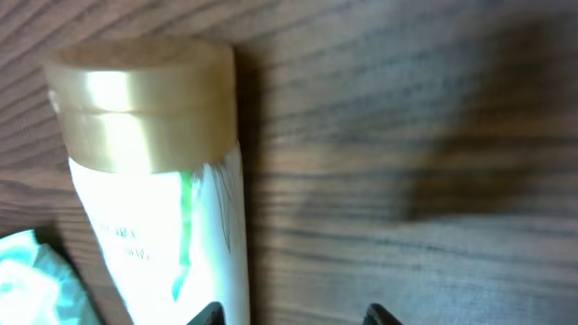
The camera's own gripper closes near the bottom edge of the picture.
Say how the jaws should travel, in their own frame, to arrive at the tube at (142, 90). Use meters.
left 0.03, then up 0.06, then forward 0.01
